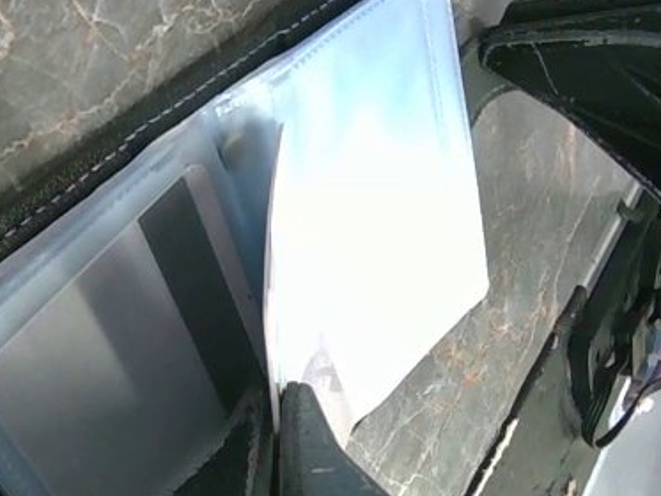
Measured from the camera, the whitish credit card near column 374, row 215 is 6.8 inches away.
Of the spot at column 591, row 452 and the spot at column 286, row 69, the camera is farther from the spot at column 591, row 452.
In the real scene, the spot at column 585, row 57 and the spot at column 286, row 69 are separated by 3.7 inches, point to point.
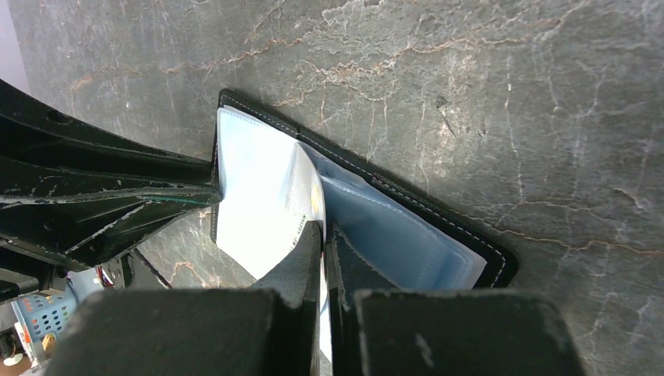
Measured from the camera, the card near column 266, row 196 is 7.1 inches away.
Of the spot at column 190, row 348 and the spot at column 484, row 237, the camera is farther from the spot at column 484, row 237.
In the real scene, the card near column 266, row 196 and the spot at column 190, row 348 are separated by 6.0 inches, point to point.
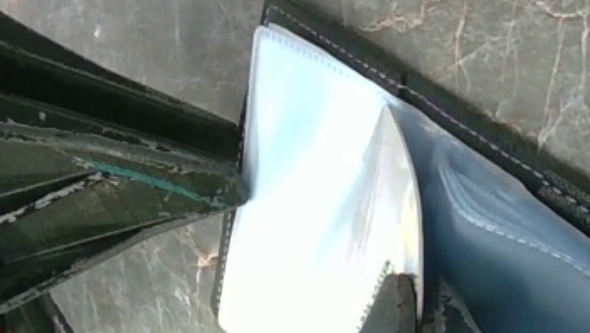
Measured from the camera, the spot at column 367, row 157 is 6.4 inches away.
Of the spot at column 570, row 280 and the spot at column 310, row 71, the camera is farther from the spot at column 310, row 71.
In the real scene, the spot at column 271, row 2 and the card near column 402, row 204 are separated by 3.0 inches, point to point.
